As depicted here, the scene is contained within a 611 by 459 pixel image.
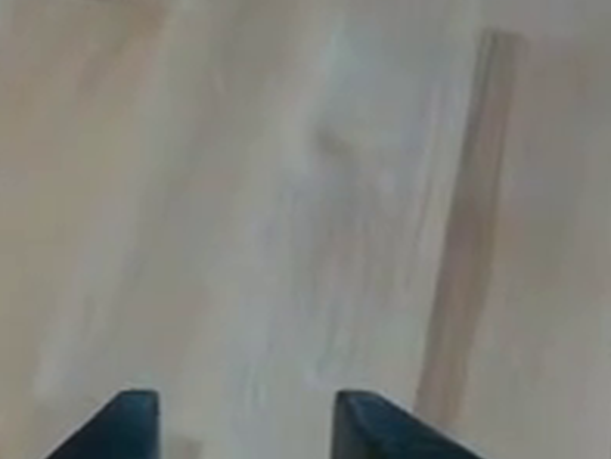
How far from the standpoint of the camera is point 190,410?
228 mm

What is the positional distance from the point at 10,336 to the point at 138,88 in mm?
80

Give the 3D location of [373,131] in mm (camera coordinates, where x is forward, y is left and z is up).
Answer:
(271, -17, 25)

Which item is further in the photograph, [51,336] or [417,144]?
[417,144]

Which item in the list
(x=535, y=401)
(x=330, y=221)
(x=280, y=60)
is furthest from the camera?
(x=280, y=60)

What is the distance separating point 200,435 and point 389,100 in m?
0.106

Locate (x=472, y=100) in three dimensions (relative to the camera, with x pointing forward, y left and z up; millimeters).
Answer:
(277, -43, 34)

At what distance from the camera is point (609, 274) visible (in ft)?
0.824

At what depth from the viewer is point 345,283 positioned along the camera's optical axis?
9.72 inches

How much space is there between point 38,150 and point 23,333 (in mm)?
54

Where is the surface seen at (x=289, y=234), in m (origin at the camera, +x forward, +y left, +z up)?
(0.254, 0.005, -0.001)

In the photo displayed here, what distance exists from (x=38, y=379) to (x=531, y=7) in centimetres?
17.0

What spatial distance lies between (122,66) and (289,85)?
0.047m

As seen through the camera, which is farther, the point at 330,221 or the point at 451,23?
the point at 451,23

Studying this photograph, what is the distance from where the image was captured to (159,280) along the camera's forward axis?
0.805ft

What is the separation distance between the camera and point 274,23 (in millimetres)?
289

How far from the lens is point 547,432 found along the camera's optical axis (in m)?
0.230

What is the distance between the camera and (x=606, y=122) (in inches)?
10.82

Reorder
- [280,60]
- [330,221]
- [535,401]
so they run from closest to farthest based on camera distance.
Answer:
1. [535,401]
2. [330,221]
3. [280,60]

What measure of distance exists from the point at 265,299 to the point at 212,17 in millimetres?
91

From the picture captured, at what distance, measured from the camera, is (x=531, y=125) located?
10.77 inches

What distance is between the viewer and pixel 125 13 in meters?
0.289
